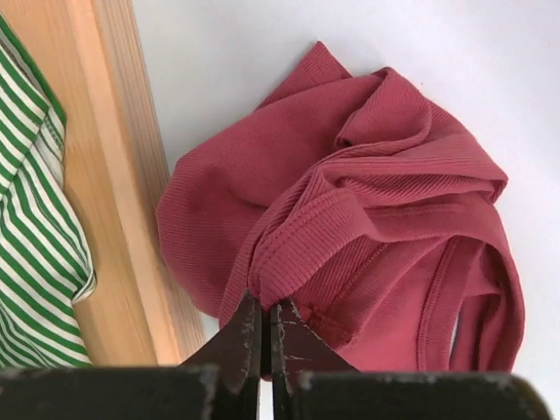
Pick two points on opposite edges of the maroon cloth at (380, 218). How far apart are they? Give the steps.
Real span ≈ 18.1 cm
Edges: (183, 157), (512, 260)
Apparent span = √((512 − 183)² + (260 − 157)²) = 345 px
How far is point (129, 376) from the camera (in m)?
0.034
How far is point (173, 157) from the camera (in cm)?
26.7
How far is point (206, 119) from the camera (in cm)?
25.9
